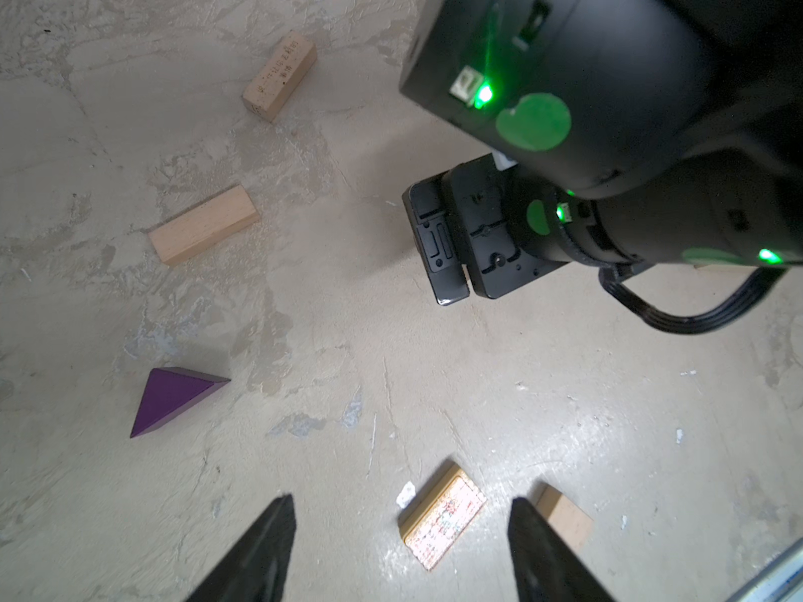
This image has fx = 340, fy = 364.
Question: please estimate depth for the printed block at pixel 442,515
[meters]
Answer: Estimated at 0.234 m.

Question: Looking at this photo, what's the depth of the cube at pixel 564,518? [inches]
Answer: 9.4 in.

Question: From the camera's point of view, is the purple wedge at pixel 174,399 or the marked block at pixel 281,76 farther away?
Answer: My answer is the marked block.

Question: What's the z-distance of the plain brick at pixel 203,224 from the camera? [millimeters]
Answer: That's 255 mm.

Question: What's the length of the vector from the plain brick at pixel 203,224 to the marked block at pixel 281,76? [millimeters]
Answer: My estimate is 135 mm.

